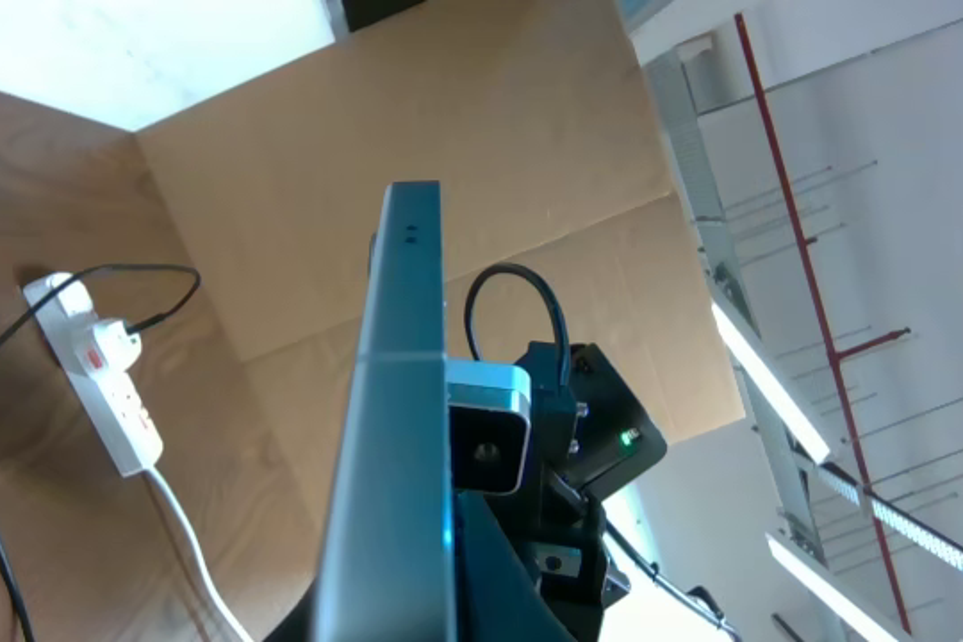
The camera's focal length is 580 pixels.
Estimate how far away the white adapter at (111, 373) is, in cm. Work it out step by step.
Physical size ≈ 18.8 cm
Edge pixels: (65, 289), (158, 458)
Size in the image = √((158 - 65)² + (458 - 289)²) = 193 px
Distance from the camera = focal length · physical size / size in the image = 580 · 18.8 / 193 = 56.5 cm
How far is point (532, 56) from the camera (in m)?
0.874
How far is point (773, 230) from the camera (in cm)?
310.8
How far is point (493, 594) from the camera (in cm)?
6.1
